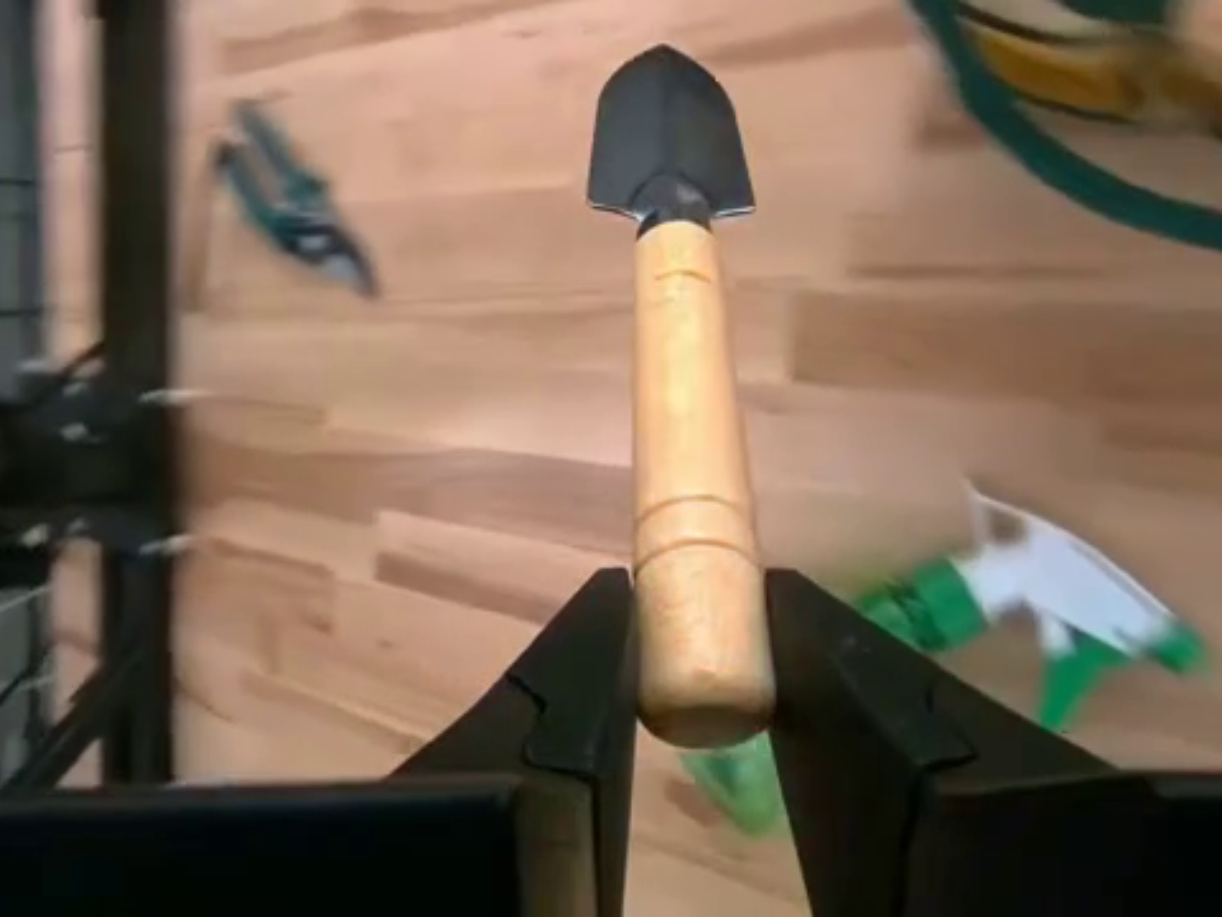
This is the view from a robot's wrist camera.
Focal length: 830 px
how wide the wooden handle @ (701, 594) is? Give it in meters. 0.015 metres
